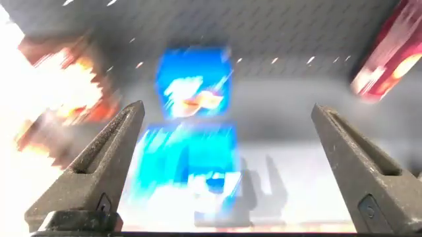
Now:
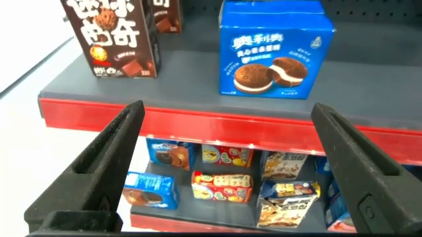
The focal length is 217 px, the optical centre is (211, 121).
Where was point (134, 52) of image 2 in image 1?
hidden
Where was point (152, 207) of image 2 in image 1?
out of view
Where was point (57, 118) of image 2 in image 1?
out of view
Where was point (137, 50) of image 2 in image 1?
hidden
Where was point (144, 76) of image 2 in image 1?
hidden
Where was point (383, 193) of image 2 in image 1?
on the gripper
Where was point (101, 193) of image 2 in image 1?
on the gripper
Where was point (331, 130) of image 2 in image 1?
on the gripper
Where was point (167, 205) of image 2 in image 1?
out of view
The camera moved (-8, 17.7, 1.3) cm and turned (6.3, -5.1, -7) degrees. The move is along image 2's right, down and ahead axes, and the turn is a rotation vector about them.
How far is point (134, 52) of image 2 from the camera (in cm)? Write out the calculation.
Match in image 1: hidden, so can't triangulate
Depth ≈ 27.6 cm
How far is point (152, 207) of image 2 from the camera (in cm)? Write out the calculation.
Match in image 1: out of view, so can't triangulate
Depth ≈ 57.8 cm
